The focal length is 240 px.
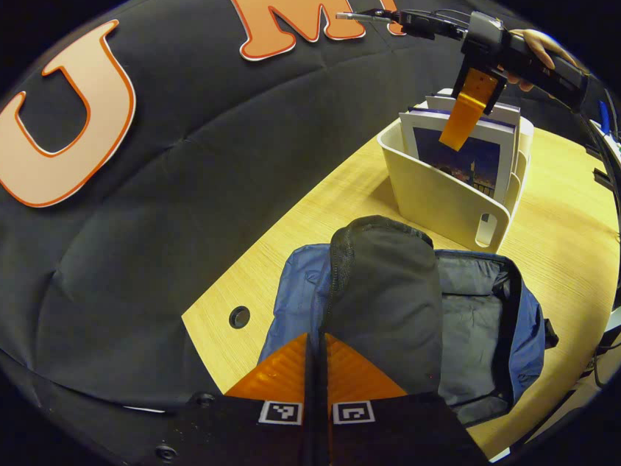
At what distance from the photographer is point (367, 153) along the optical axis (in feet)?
2.098

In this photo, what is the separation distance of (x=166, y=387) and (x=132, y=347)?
0.572 ft

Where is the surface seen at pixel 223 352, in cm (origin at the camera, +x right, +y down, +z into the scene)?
(-19.2, 29.6, 42.9)

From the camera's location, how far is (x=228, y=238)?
1.670ft

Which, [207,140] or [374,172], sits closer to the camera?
[207,140]

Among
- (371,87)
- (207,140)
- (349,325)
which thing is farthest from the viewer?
(371,87)

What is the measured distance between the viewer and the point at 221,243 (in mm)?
500

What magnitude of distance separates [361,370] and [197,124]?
402 mm

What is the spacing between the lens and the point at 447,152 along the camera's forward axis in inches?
10.82

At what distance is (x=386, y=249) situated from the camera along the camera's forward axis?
0.641ft

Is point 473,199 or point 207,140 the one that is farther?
point 207,140

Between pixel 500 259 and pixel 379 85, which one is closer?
pixel 500 259

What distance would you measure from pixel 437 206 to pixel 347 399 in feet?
1.182

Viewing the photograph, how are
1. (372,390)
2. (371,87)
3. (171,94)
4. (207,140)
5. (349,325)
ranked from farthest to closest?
1. (371,87)
2. (207,140)
3. (171,94)
4. (349,325)
5. (372,390)

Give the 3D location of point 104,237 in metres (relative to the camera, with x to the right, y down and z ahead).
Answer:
(-0.345, 0.003, 0.283)

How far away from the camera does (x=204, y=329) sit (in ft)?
1.581

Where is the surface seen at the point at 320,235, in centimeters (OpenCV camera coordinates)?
(2.2, 0.7, 52.5)

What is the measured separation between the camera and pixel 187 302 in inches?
20.27

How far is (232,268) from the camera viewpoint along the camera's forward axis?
56.2cm

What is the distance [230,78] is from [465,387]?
633mm

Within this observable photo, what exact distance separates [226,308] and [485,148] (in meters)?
0.596

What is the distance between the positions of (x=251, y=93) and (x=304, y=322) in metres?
0.428

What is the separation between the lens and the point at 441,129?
251 mm
